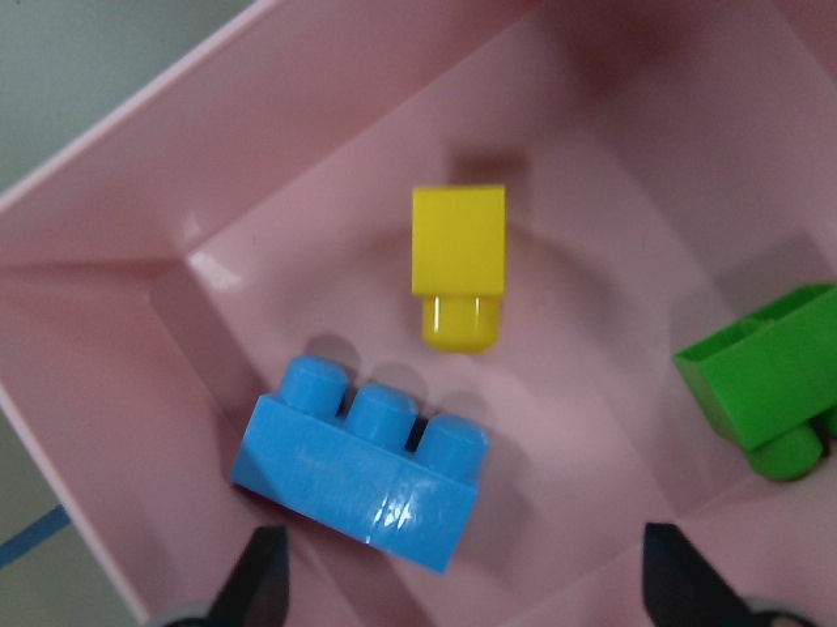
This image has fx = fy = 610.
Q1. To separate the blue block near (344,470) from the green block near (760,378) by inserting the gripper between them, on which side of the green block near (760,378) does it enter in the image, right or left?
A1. Left.

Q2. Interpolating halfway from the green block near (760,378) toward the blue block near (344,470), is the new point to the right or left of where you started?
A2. Left.

